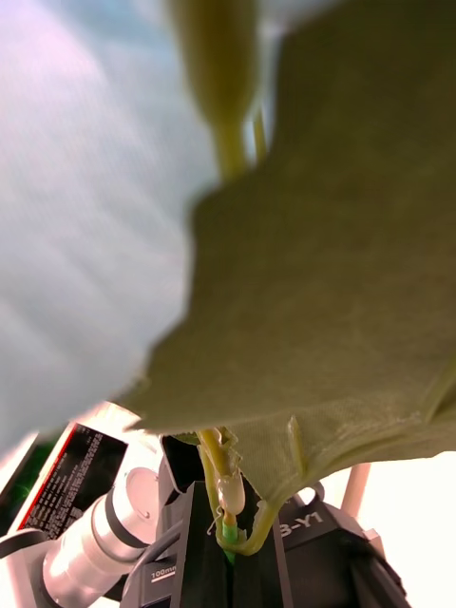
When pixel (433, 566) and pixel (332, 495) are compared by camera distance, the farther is pixel (332, 495).
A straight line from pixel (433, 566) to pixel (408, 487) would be 3.1 inches long.
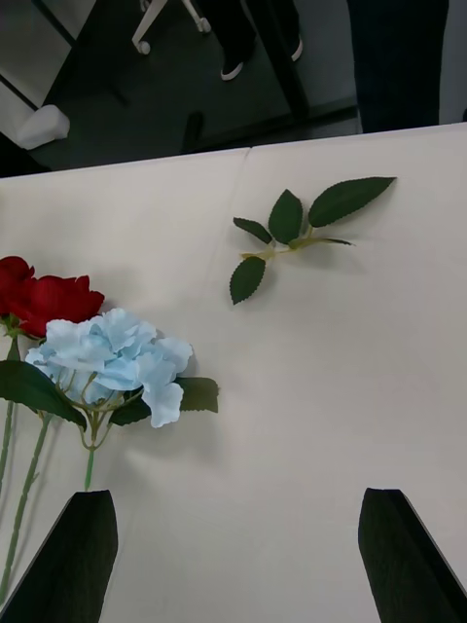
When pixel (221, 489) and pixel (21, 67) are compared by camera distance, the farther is pixel (21, 67).
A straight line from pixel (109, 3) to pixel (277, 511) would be 124.2 inches long.
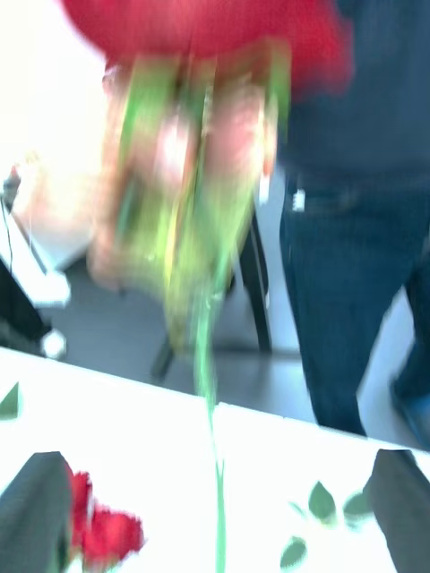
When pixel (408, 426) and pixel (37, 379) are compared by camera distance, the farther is pixel (408, 426).
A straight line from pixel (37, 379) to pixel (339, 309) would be 23.7 inches long.
